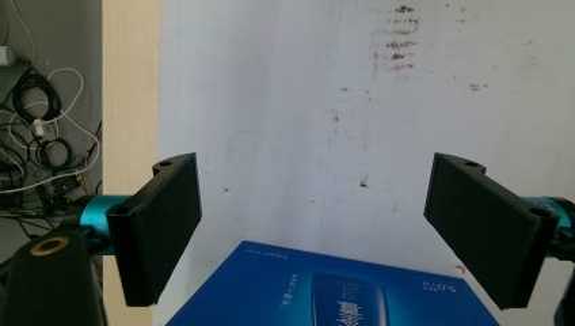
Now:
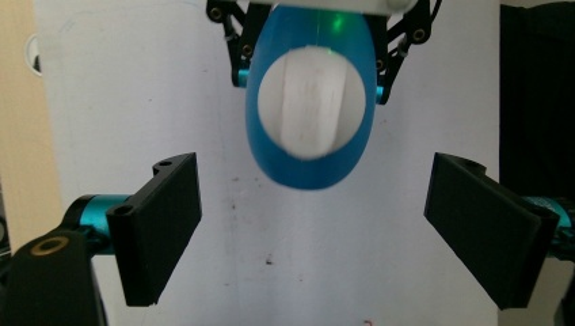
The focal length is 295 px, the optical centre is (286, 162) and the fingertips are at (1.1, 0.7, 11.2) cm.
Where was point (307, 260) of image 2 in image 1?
[406, 188]
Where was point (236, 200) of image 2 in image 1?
[341, 112]
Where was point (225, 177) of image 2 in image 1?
[334, 85]
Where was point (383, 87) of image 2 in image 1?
out of view
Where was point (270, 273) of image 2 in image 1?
[362, 197]
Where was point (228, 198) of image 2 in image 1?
[332, 109]
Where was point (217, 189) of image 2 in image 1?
[322, 97]
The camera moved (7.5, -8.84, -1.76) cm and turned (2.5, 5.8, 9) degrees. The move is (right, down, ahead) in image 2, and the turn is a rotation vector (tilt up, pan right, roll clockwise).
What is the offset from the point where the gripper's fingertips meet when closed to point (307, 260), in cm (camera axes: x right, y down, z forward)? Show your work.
Same point in image 1: (406, 188)
Lens distortion: small
Without the rotation = (406, 188) rotated by (-2.5, -5.8, -9) degrees = (376, 184)
Shift in y = 184 - 260 = -76 px
Pixels from centre = 184 - 162 = 22 px
Depth = (focal length × move down - pixels from centre × move ahead) / shift = (295 × (-8.84) - 22 × (-1.76)) / (-76) = (-2607.8 - (-38.72)) / (-76) = -2569.08 / (-76) = 33.8 cm
Right of the camera = (x - centre x) × depth / focal length = (307 - 286) × 33.8 / 295 = 2.4 cm
Down from the camera = (y - centre y) × depth / focal length = (260 - 162) × 33.8 / 295 = 11.2 cm
From the fingertips = (right, down, depth) - fingertips = (2.4, 11.2, 33.8) - (1.1, 0.7, 11.2) = (1.3, 10.5, 22.6) cm
Between the fingers? no
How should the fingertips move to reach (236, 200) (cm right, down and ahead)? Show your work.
Same point in image 1: (341, 112)
Lens distortion: small
Without the rotation = (341, 112) rotated by (-2.5, -5.8, -9) degrees = (303, 120)
Shift in y = 120 - 200 = -80 px
Pixels from centre = 120 - 162 = -42 px
Depth = (focal length × move down - pixels from centre × move ahead) / shift = (295 × (-8.84) - (-42) × (-1.76)) / (-80) = (-2607.8 - 73.92) / (-80) = -2681.72 / (-80) = 33.5 cm
Right of the camera = (x - centre x) × depth / focal length = (236 - 286) × 33.5 / 295 = -5.7 cm
Down from the camera = (y - centre y) × depth / focal length = (200 - 162) × 33.5 / 295 = 4.3 cm
From the fingertips = (right, down, depth) - fingertips = (-5.7, 4.3, 33.5) - (1.1, 0.7, 11.2) = (-6.8, 3.6, 22.3) cm
Between the fingers? no
